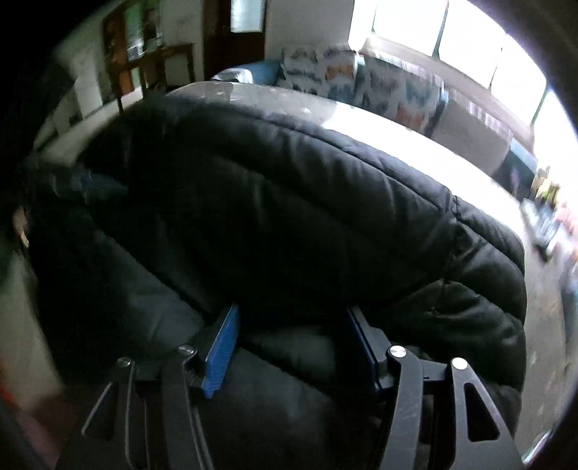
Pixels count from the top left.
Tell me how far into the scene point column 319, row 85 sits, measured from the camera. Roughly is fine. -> Roughly 1506 millimetres from the viewpoint.
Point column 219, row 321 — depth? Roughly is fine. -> About 97 millimetres from the camera.
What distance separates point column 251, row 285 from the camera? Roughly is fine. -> Close to 134 millimetres.
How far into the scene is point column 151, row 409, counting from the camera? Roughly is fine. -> 51 millimetres.
